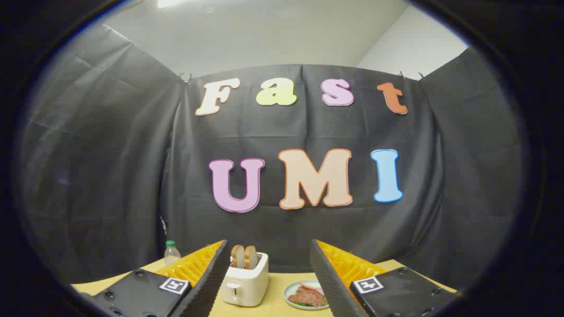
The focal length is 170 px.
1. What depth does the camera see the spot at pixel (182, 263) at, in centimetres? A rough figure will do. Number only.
8
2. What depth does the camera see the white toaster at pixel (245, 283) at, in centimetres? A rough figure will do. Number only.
33
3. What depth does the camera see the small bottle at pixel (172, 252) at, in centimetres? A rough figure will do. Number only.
38
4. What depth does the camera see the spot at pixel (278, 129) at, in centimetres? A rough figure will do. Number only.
89
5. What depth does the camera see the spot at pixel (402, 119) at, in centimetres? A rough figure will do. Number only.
83
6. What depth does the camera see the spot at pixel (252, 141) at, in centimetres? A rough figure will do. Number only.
88
